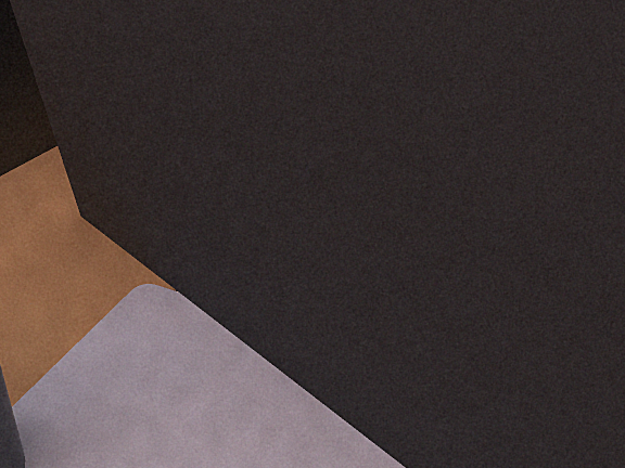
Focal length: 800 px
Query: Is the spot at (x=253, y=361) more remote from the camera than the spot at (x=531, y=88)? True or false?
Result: true
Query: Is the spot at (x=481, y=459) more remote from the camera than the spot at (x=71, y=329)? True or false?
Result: false
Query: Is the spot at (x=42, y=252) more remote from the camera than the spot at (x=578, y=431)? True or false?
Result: true
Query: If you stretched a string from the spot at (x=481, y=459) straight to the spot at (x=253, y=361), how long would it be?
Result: That's roughly 178 millimetres.
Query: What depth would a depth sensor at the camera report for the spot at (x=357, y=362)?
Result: Depth: 413 millimetres.
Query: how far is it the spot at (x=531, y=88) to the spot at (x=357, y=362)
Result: The distance is about 208 millimetres.
